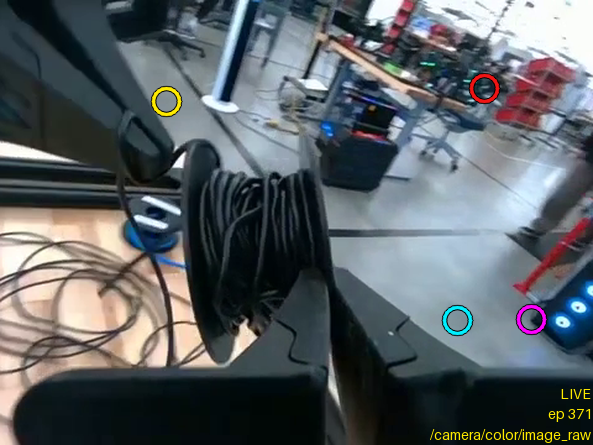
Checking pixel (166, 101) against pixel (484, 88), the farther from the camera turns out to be pixel (484, 88).
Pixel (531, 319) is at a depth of 2.37 meters.
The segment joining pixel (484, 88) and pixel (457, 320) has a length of 2.22 meters.
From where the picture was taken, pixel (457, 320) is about 2.08 meters away.
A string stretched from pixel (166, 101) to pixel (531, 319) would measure 2.82 meters.
